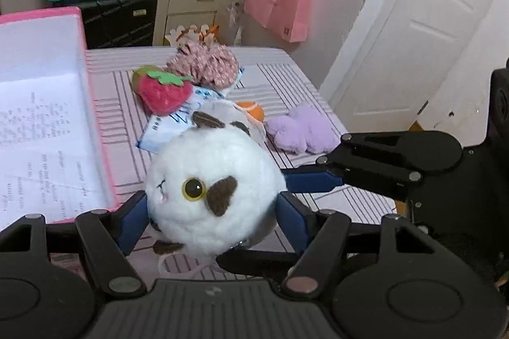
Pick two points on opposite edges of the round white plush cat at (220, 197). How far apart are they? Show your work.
True size: about 6.8 cm
Edge pixels: (164, 147), (264, 237)
Size in the image = sqrt((264 - 164)^2 + (237 - 147)^2) = 135 px
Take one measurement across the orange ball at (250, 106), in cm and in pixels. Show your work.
True size: about 3.7 cm
Edge pixels: (242, 100), (264, 117)
Size in the image = sqrt((264 - 242)^2 + (117 - 100)^2) = 28 px
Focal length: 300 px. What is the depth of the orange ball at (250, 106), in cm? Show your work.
Distance from the camera = focal length * true size / size in the image = 300 * 3.7 / 28 = 39.6 cm
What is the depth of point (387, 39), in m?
0.916
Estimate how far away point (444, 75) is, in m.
1.250
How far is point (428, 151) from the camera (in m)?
0.149
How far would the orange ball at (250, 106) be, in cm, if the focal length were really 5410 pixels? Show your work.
Distance from the camera = focal length * true size / size in the image = 5410 * 3.7 / 28 = 714.9 cm
